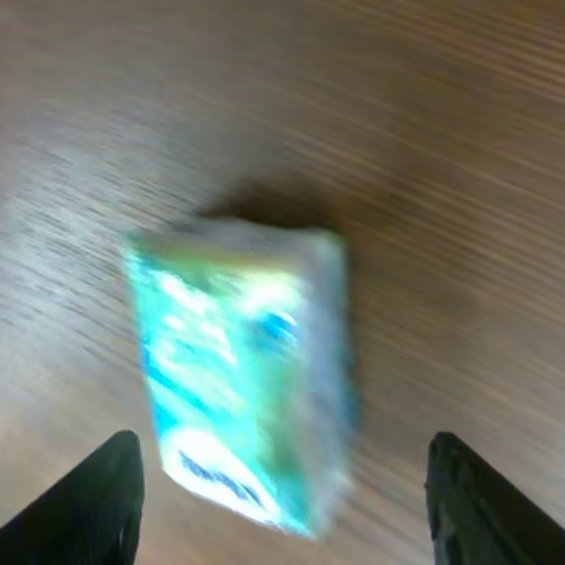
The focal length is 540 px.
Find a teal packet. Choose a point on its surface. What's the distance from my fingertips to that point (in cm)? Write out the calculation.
Where the fingertips would meet: pixel (277, 462), depth: about 9.5 cm
Teal packet: pixel (237, 280), depth: about 11.1 cm
Ahead = object depth - fingertip depth = 11.1 - 9.5 = 1.6 cm
Right of the fingertips: about -0.8 cm
Down from the fingertips: about -3.1 cm
Distance = sqrt(ahead^2 + right^2 + down^2) = sqrt(1.6^2 + (-0.8)^2 + (-3.1)^2) = 3.6 cm
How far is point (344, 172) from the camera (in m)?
0.126
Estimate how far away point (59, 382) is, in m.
0.206
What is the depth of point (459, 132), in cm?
11.1
